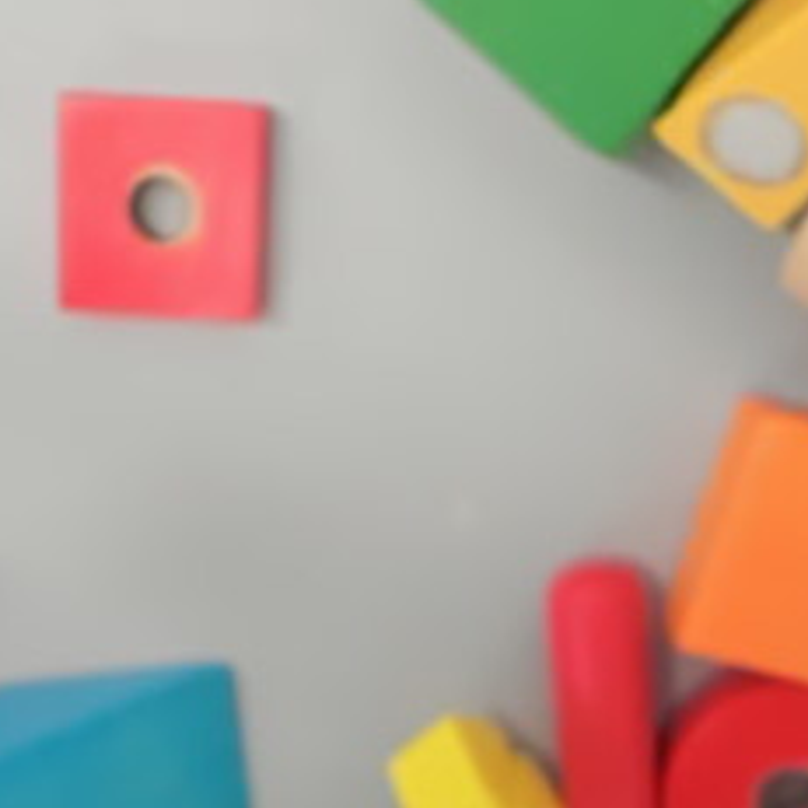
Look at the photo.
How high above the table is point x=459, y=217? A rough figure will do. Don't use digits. Zero centimetres
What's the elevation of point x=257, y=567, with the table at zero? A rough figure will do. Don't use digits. Zero centimetres
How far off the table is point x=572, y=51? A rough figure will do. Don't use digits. Three centimetres
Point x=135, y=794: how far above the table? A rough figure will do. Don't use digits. Two centimetres
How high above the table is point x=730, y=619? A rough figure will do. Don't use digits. Two centimetres
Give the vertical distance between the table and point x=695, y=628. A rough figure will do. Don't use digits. Two centimetres
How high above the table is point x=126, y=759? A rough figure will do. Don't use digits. Two centimetres
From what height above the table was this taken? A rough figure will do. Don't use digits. Thirty-two centimetres
